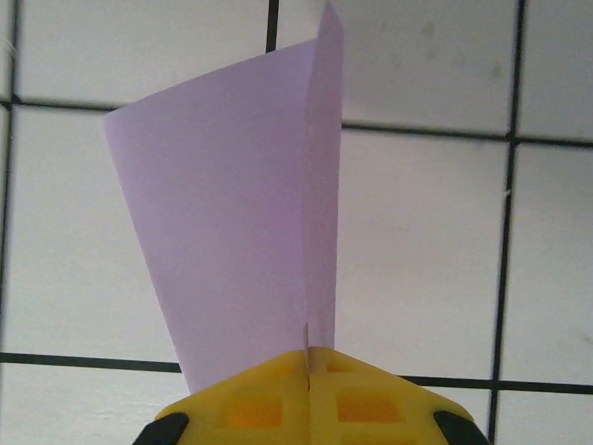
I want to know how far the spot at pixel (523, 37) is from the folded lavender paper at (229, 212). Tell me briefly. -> Straight line: 13.8 centimeters.
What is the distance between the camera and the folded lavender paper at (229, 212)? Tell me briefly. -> 15.5 centimeters or so.
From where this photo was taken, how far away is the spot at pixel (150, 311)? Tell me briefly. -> Its depth is about 15.5 centimeters.
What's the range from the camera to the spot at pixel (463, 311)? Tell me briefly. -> The depth is 15.8 centimeters.
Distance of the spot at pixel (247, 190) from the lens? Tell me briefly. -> The camera is 15.5 centimeters from the spot at pixel (247, 190).
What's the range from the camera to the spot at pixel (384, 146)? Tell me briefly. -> About 15.7 centimeters.
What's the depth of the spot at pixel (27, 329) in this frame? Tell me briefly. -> Its depth is about 15.4 centimeters.
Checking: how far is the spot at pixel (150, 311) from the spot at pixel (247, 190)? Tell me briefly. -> Somewhere around 6.1 centimeters.
